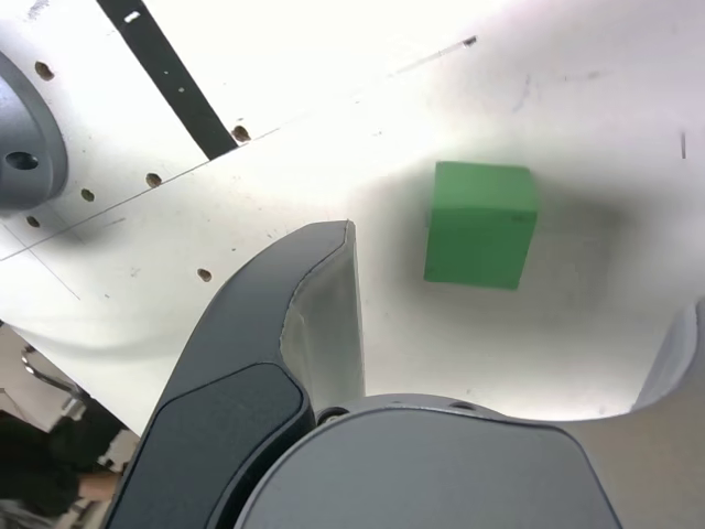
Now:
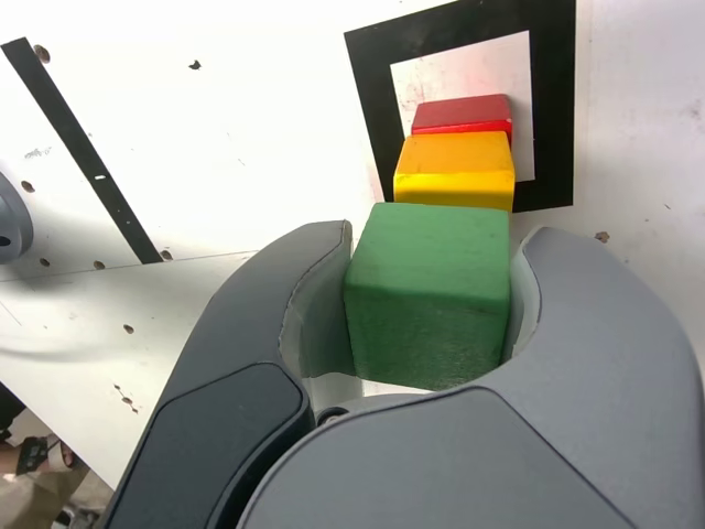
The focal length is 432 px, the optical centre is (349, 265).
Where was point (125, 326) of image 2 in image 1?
[199, 272]
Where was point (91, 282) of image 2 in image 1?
[149, 211]
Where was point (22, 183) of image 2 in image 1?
[36, 67]
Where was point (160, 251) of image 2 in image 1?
[231, 130]
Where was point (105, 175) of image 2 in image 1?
[138, 11]
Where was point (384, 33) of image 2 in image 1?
out of view
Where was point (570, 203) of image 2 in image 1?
out of view
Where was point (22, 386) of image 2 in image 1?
[98, 383]
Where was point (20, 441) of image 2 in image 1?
[119, 467]
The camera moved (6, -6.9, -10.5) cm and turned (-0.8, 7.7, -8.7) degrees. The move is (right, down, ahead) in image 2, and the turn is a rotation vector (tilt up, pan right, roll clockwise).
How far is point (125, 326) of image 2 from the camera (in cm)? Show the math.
Same point in image 1: (199, 272)
Lens distortion: small
Without the rotation = (199, 272) rotated by (0.8, -7.7, 8.7) degrees = (132, 238)
Disparity in y = 238 - 326 = -88 px
Pixels from centre = 238 - 265 = -27 px
Depth = (focal length * move down - pixels from centre * move ahead) / disparity = (432 * (-6.9) - (-27) * (-10.5)) / (-88) = (-2980.8 - 283.5) / (-88) = -3264.3 / (-88) = 37.1 cm
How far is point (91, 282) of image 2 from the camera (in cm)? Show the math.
Same point in image 1: (149, 211)
Lens distortion: small
Without the rotation = (149, 211) rotated by (0.8, -7.7, 8.7) degrees = (85, 164)
Disparity in y = 164 - 282 = -118 px
Pixels from centre = 164 - 265 = -101 px
Depth = (focal length * move down - pixels from centre * move ahead) / disparity = (432 * (-6.9) - (-101) * (-10.5)) / (-118) = (-2980.8 - 1060.5) / (-118) = -4041.3 / (-118) = 34.2 cm
